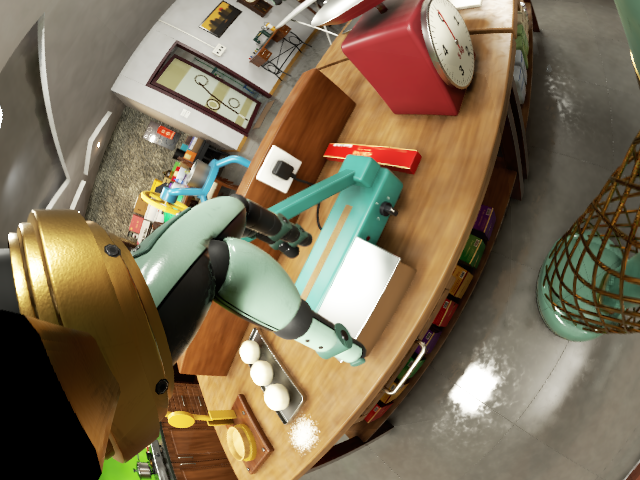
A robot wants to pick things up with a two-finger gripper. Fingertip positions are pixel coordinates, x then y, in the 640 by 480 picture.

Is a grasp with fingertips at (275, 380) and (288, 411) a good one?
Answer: Yes

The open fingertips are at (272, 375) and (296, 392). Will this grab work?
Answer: No

